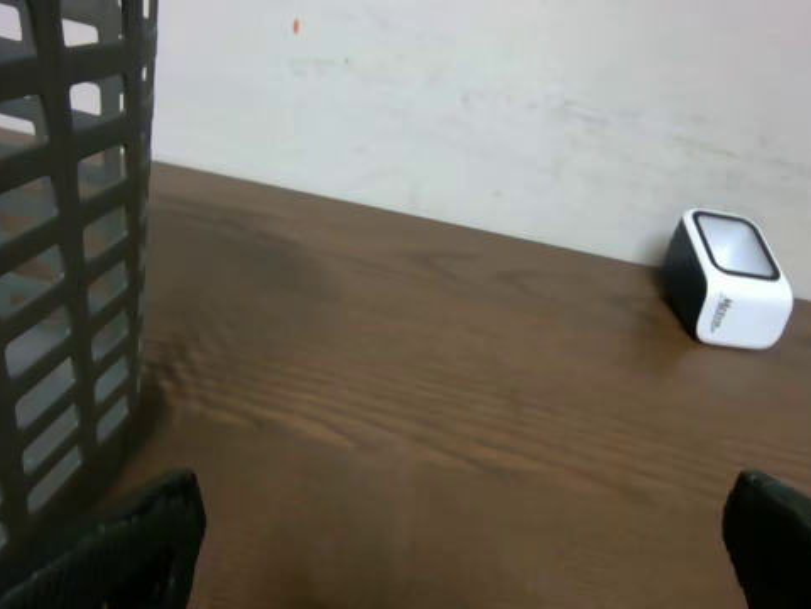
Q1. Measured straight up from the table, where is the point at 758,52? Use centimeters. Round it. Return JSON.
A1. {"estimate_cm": 23}

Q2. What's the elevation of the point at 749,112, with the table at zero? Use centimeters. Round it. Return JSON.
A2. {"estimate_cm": 18}

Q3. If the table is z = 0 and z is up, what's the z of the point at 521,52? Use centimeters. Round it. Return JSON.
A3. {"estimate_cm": 18}

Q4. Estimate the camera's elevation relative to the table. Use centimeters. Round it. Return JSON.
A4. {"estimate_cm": 24}

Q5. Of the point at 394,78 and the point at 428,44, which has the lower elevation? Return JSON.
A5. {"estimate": "point at 394,78"}

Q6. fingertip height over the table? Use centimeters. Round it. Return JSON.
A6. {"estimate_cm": 17}

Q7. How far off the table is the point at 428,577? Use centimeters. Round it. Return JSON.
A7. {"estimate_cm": 0}

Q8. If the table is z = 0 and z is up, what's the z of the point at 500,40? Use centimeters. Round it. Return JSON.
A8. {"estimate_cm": 19}

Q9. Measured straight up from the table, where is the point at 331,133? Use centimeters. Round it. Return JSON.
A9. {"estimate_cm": 6}

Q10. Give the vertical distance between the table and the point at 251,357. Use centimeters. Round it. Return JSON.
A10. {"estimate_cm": 0}

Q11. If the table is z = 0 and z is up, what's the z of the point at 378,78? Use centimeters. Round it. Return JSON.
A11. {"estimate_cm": 13}

